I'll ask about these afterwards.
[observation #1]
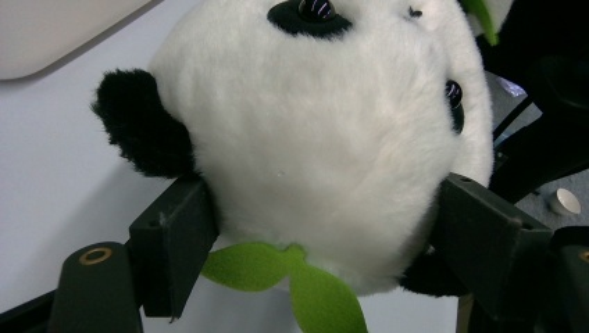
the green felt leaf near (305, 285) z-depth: 0.083 m
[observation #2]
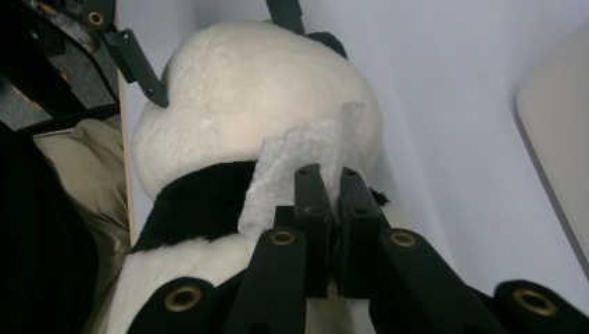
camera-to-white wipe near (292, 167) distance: 0.106 m
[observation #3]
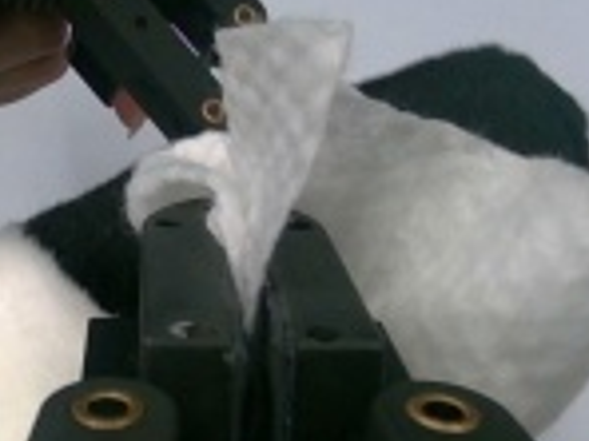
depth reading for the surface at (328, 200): 0.114 m
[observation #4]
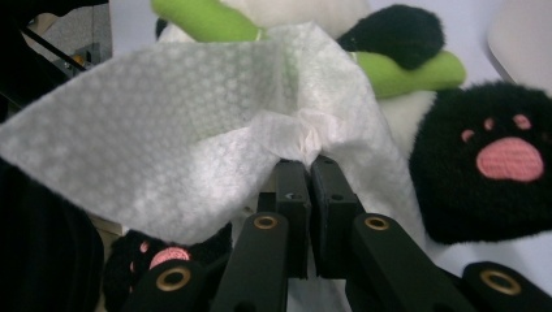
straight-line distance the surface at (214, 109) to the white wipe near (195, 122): 0.009 m
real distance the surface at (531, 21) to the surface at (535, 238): 0.138 m
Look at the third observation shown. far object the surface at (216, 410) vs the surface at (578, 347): The surface at (578, 347)
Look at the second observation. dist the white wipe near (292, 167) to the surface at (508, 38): 0.276 m
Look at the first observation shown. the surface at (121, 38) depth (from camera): 0.234 m
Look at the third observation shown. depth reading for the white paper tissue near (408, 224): 0.108 m
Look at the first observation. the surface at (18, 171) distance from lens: 0.168 m
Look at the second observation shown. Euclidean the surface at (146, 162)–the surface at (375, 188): 0.160 m
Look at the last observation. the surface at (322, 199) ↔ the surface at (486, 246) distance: 0.156 m
